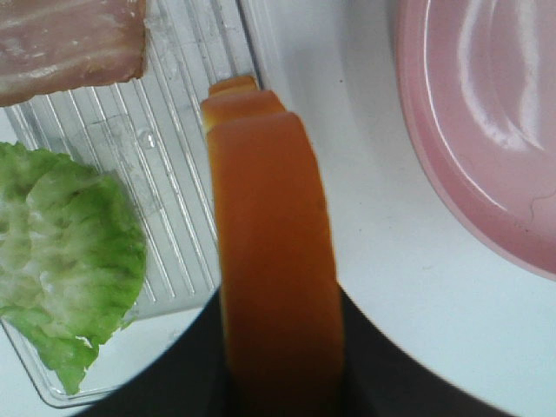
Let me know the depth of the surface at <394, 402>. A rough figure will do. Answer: 0.06 m
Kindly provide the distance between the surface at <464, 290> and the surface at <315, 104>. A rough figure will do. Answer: 0.12 m
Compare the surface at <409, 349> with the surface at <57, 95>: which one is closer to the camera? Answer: the surface at <57, 95>
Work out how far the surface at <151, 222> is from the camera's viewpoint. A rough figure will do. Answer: 0.21 m
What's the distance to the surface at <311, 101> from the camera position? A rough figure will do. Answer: 0.19 m
